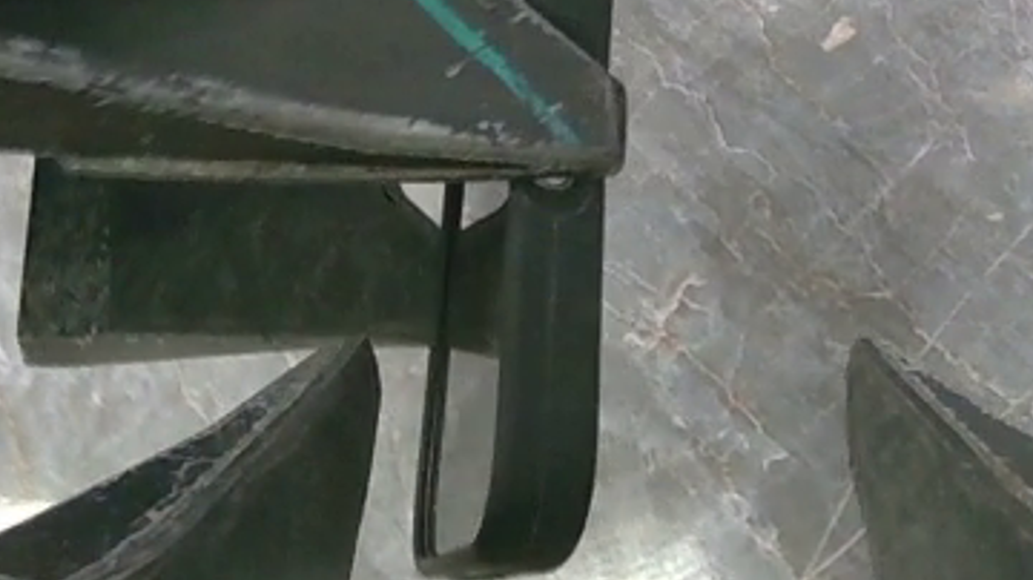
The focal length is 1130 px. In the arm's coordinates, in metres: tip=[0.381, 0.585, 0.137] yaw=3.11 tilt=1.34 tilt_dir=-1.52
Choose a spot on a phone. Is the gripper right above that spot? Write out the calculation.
Phone: at (512, 409)
Spot straight below the gripper: (611, 365)
Offset right in the picture ≈ -0.005 m
Offset up in the picture ≈ -0.011 m
Picture right, in the arm's axes = (cos(yaw), sin(yaw)) = (cos(3.11), sin(3.11)) = (-1.000, 0.032)
Picture up, in the arm's axes = (-sin(yaw), cos(yaw)) = (-0.032, -1.000)
Move = offset right × picture right + offset up × picture up = -0.005 × (-1.000, 0.032) + (-0.011) × (-0.032, -1.000) = (0.005, 0.011) m
Goal = tip + move = (0.381, 0.585) + (0.005, 0.011) = (0.386, 0.596) m
Length of the move = √(0.005² + 0.011²) = 0.012 m
Lined up (within 0.02 m)? 0.012 < 0.02, so yes
